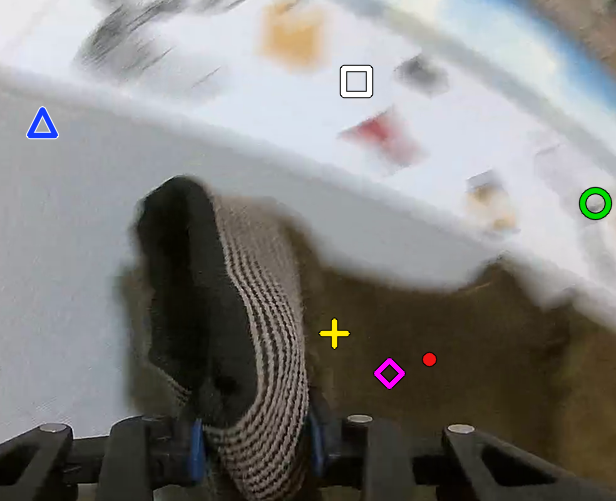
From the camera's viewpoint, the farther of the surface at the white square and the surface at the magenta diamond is the surface at the white square.
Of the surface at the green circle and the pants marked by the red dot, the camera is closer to the pants marked by the red dot.
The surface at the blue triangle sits 26 cm from the camera.
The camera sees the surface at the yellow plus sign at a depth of 25 cm.
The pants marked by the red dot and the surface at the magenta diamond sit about 3 cm from each other.
